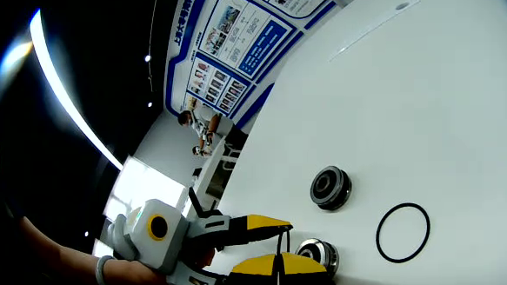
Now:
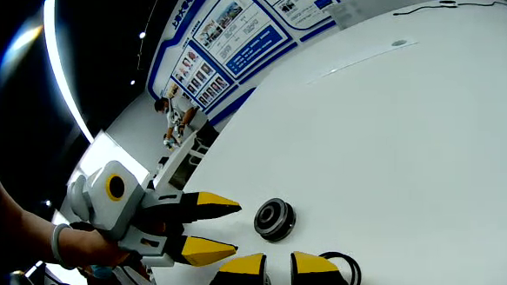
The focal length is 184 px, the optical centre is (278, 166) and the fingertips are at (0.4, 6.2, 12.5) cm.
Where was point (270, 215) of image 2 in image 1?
[326, 184]
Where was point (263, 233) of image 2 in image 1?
[321, 202]
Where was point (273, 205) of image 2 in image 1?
[328, 173]
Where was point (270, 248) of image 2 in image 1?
[329, 218]
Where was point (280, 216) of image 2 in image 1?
[336, 184]
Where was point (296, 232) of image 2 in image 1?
[353, 197]
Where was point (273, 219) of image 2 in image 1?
[330, 187]
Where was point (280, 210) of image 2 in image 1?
[336, 177]
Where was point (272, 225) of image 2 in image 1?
[329, 193]
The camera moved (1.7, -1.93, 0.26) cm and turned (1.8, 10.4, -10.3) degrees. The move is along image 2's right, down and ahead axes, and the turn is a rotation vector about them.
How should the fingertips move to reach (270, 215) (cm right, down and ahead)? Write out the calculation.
Same point in image 1: (326, 184)
Lens distortion: small
With the camera's turn undone = (326, 184) rotated by (-1.8, -10.4, 10.3) degrees = (288, 194)
Shift in y = 194 - 215 = -21 px
Pixels from centre = 194 - 166 = 28 px
Depth = (focal length * move down - pixels from centre * move ahead) / shift = (184 * (-1.93) - 28 * 0.26) / (-21) = (-355.12 - 7.28) / (-21) = -362.4 / (-21) = 17.3 cm
Right of the camera = (x - centre x) * depth / focal length = (270 - 278) * 17.3 / 184 = -0.8 cm
Down from the camera = (y - centre y) * depth / focal length = (215 - 166) * 17.3 / 184 = 4.6 cm
Offset = (right, down, depth) - fingertips = (-0.8, 4.6, 17.3) - (0.4, 6.2, 12.5) = (-1.2, -1.6, 4.8) cm
If I closed now, would that point be between the fingertips? no
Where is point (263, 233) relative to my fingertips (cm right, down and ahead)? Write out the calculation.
Same point in image 1: (321, 202)
Lens distortion: small
With the camera's turn undone = (321, 202) rotated by (-1.8, -10.4, 10.3) degrees = (280, 211)
Shift in y = 211 - 233 = -22 px
Pixels from centre = 211 - 166 = 45 px
Depth = (focal length * move down - pixels from centre * move ahead) / shift = (184 * (-1.93) - 45 * 0.26) / (-22) = (-355.12 - 11.7) / (-22) = -366.82 / (-22) = 16.7 cm
Right of the camera ~ -1.4 cm
Down from the camera ~ 6.3 cm
Offset = (right, down, depth) - fingertips = (-1.4, 6.3, 16.7) - (0.4, 6.2, 12.5) = (-1.8, 0.1, 4.2) cm
If I closed now, would that point be between the fingertips? no
